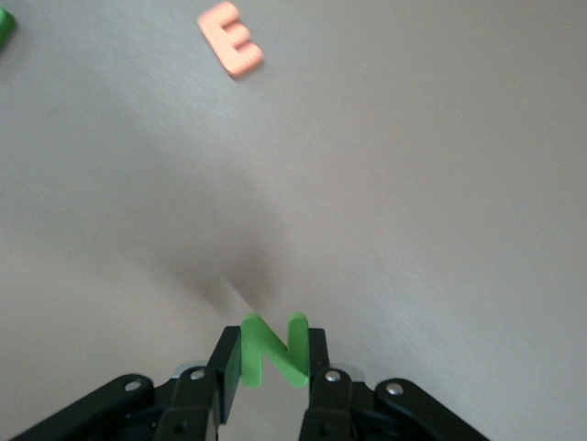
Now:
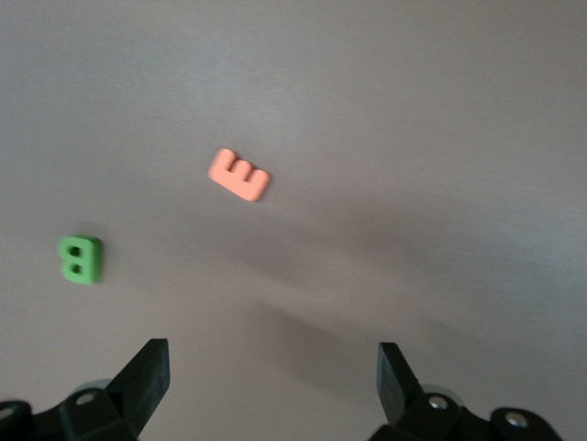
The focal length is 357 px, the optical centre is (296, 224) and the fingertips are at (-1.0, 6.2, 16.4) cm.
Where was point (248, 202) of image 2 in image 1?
[226, 73]
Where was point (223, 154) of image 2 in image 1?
[224, 8]
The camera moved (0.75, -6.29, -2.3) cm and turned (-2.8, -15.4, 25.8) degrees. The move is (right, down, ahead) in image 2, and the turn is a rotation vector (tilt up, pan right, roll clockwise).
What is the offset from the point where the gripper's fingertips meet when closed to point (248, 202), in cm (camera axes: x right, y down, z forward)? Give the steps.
Same point in image 1: (226, 73)
Lens distortion: small
Corrected for the turn = (226, 73) rotated by (2.8, 15.4, -25.8) degrees = (258, 83)
Parallax in y = 83 - 202 = -119 px
Pixels from centre = 83 - 224 = -141 px
Depth = (focal length * move down - pixels from centre * move ahead) / parallax = (357 * (-6.29) - (-141) * (-2.3)) / (-119) = (-2245.53 - 324.3) / (-119) = -2569.83 / (-119) = 21.6 cm
Right of the camera = (x - centre x) * depth / focal length = (248 - 296) * 21.6 / 357 = -2.9 cm
Down from the camera = (y - centre y) * depth / focal length = (202 - 224) * 21.6 / 357 = -1.3 cm
Offset = (right, down, depth) - fingertips = (-2.9, -1.3, 21.6) - (-1.0, 6.2, 16.4) = (-1.9, -7.5, 5.2) cm
Between the fingers? no
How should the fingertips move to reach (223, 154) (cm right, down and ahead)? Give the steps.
Same point in image 1: (224, 8)
Lens distortion: small
Corrected for the turn = (224, 8) rotated by (2.8, 15.4, -25.8) degrees = (229, 27)
Parallax in y = 27 - 154 = -127 px
Pixels from centre = 27 - 224 = -197 px
Depth = (focal length * move down - pixels from centre * move ahead) / parallax = (357 * (-6.29) - (-197) * (-2.3)) / (-127) = (-2245.53 - 453.1) / (-127) = -2698.63 / (-127) = 21.2 cm
Right of the camera = (x - centre x) * depth / focal length = (223 - 296) * 21.2 / 357 = -4.3 cm
Down from the camera = (y - centre y) * depth / focal length = (154 - 224) * 21.2 / 357 = -4.2 cm
Offset = (right, down, depth) - fingertips = (-4.3, -4.2, 21.2) - (-1.0, 6.2, 16.4) = (-3.3, -10.4, 4.8) cm
Between the fingers? no
